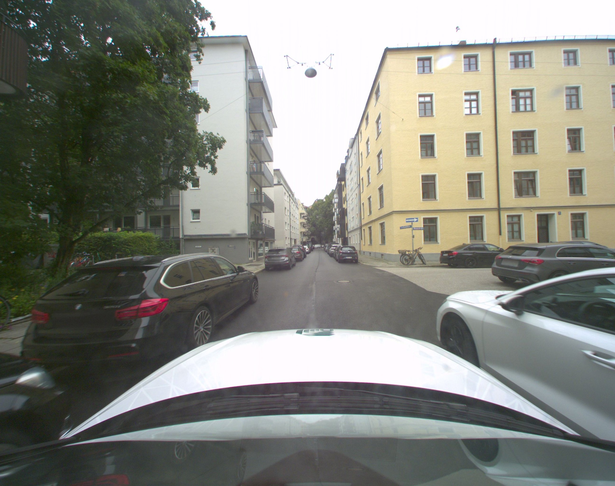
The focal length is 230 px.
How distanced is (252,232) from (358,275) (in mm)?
13696

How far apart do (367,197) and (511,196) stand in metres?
12.8

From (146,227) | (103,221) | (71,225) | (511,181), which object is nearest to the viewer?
(71,225)

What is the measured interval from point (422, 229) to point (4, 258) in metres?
18.0

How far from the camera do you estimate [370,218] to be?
25.7 metres

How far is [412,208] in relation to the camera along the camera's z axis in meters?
17.8

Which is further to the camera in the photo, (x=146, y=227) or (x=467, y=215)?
(x=146, y=227)

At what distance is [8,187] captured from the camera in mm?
5026

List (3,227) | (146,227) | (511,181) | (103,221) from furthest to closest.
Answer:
1. (146,227)
2. (511,181)
3. (103,221)
4. (3,227)

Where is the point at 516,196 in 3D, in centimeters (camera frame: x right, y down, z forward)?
(1576, -344, 1770)

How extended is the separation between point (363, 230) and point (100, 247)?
83.0ft

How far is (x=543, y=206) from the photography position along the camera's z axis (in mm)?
17510

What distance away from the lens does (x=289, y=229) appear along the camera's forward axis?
158 feet

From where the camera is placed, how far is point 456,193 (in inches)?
699

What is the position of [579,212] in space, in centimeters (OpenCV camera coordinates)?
(2049, -216, 1760)

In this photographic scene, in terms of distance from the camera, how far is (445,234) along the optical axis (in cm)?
1774

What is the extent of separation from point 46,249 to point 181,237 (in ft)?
47.1

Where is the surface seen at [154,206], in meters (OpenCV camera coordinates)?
(-5.26, -1.17, 7.69)

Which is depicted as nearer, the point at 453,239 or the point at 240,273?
the point at 240,273

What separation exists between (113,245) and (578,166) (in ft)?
111

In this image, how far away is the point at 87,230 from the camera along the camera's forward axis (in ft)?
23.8

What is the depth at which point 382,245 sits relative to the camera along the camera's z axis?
21.0 meters

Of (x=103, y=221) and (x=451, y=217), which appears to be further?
(x=451, y=217)
